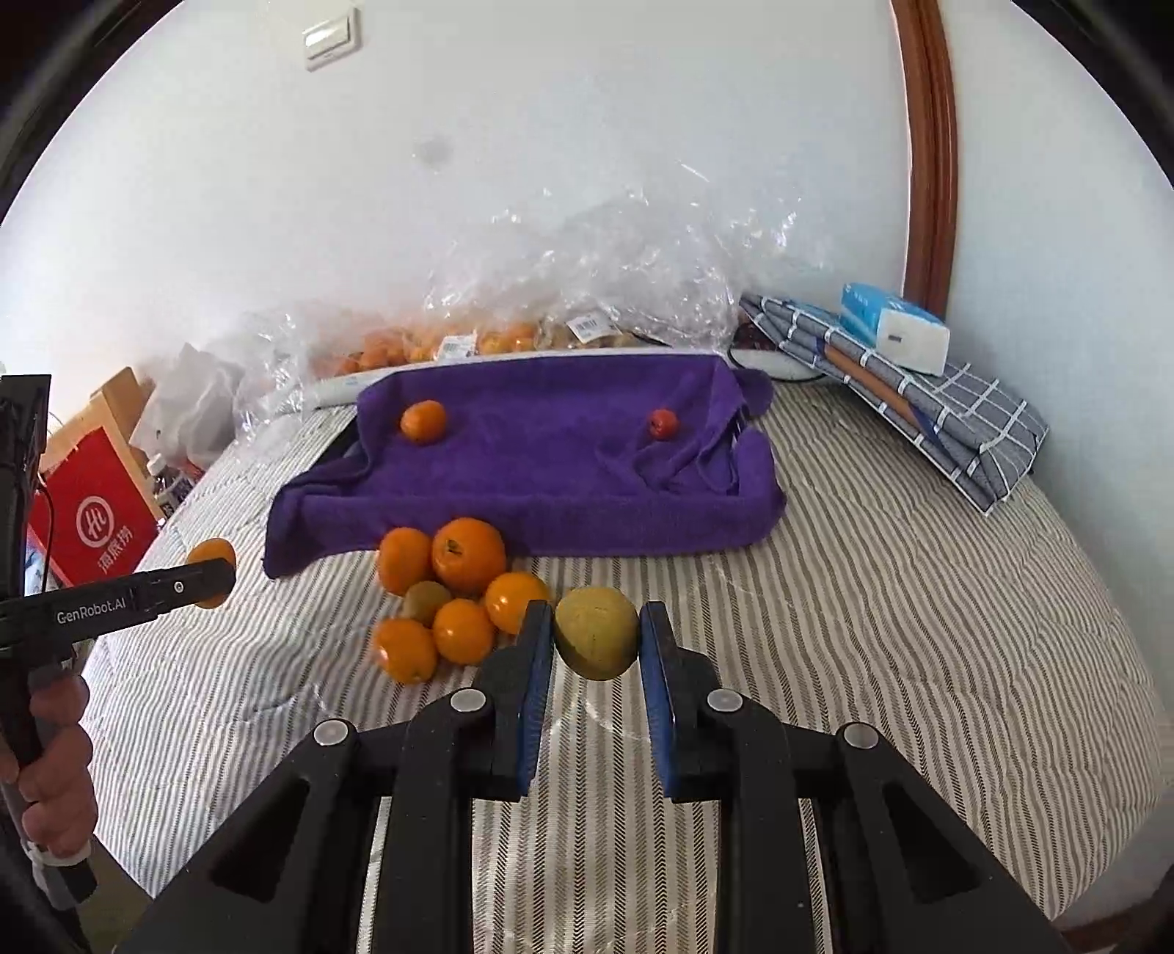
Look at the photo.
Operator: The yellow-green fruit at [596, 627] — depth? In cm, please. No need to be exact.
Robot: 11 centimetres.
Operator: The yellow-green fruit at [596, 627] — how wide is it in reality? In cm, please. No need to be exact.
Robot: 2 centimetres.
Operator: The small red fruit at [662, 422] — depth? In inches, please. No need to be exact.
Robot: 13 inches.
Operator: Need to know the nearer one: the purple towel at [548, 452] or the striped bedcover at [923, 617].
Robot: The striped bedcover.
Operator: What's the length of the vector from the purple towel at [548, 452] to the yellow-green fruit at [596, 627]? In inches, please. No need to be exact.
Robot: 10 inches.
